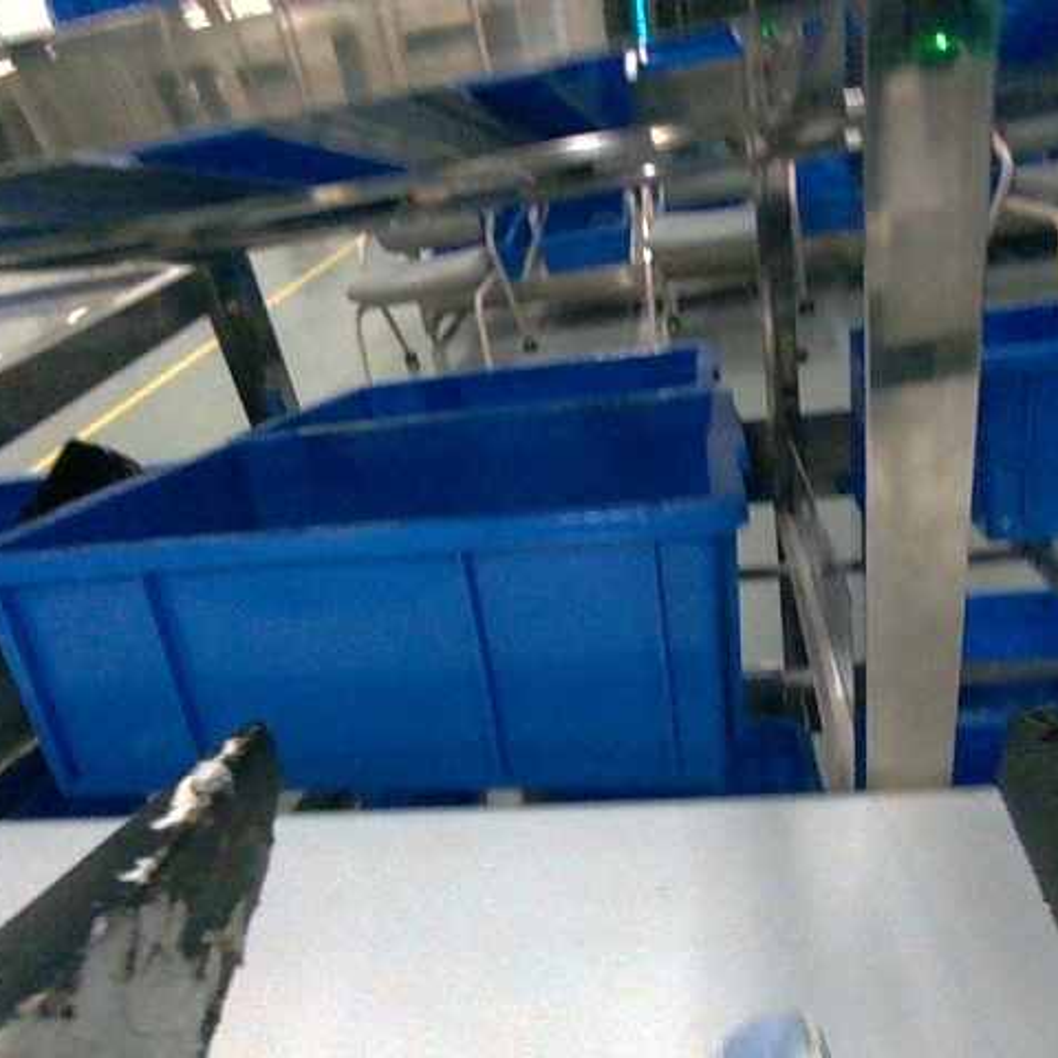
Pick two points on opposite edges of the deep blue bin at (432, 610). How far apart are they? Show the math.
Physical size: about 43.3 cm
Edges: (7, 653), (735, 580)
Size in the image = sqrt((735 - 7)^2 + (653 - 580)^2) = 732 px
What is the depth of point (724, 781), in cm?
49.8
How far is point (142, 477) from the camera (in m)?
0.71
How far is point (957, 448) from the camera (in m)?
0.32
